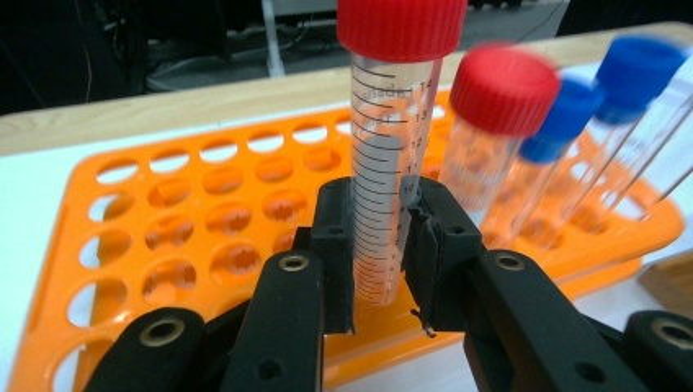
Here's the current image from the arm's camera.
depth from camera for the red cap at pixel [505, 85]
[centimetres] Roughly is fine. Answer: about 7 cm
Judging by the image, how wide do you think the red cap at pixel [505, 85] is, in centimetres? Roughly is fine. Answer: about 2 cm
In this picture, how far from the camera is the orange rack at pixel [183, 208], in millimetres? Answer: about 144 mm
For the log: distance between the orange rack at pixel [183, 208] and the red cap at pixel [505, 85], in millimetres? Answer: about 126 mm
